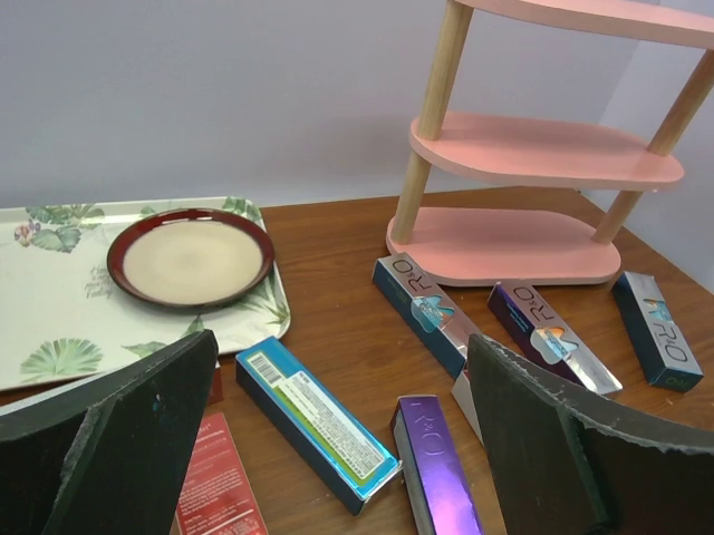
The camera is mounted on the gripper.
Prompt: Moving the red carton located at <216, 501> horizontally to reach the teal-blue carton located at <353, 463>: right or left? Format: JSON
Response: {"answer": "right"}

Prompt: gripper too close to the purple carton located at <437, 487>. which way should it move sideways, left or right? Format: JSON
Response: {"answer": "left"}

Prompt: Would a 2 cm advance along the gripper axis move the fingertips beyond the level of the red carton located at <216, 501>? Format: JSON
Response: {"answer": true}

